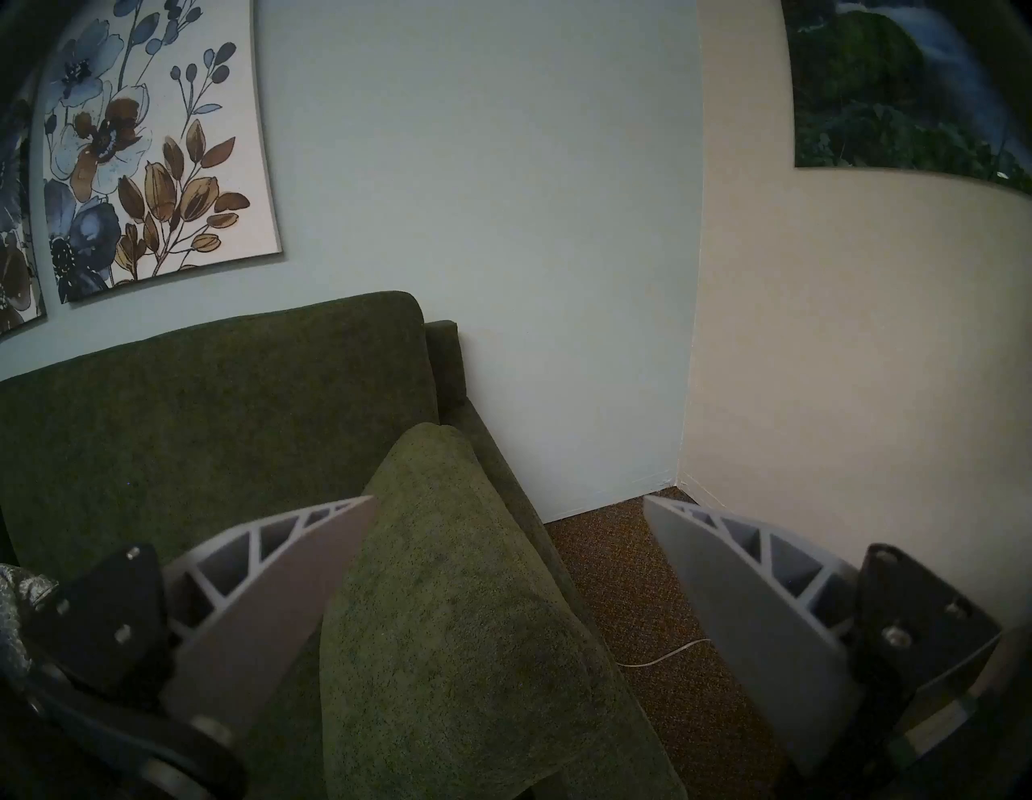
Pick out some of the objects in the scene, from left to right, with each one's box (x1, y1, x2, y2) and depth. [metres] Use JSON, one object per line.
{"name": "green sofa", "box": [0, 292, 685, 800], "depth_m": 0.262}
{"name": "green throw pillow", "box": [320, 423, 616, 800], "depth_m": 0.258}

